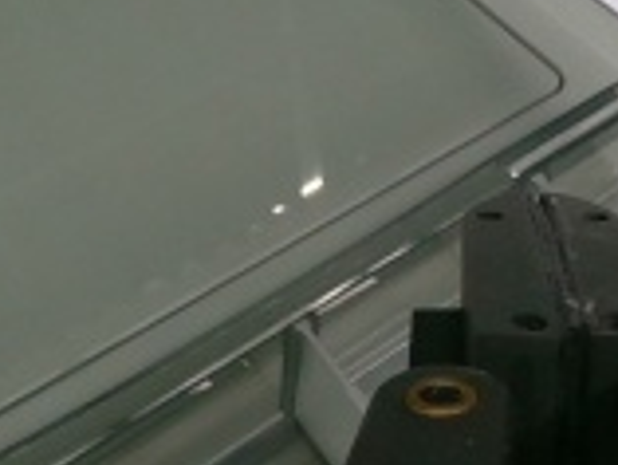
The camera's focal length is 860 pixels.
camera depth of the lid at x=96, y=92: 19.0 centimetres
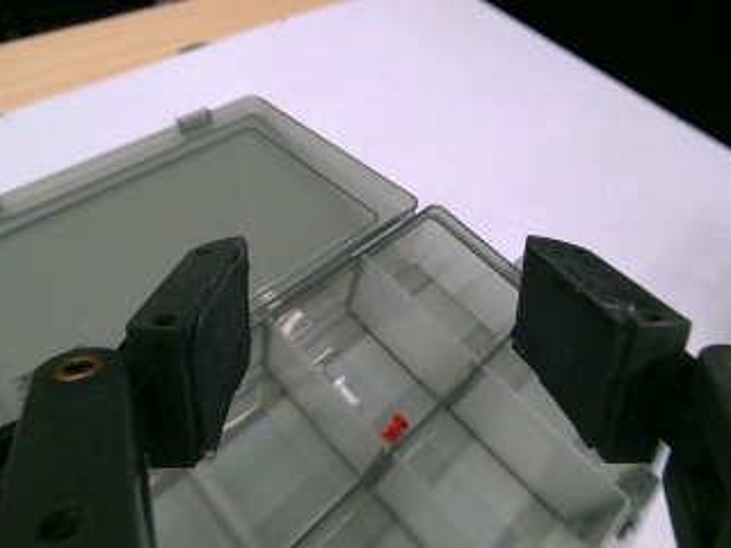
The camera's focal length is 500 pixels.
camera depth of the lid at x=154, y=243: 22.9 centimetres
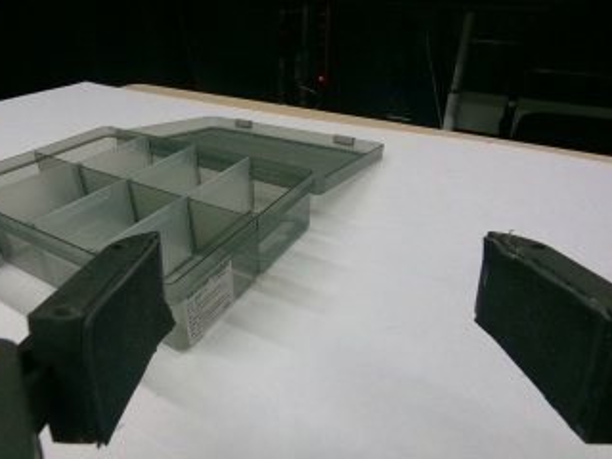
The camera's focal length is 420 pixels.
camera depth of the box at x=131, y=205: 25.3 centimetres
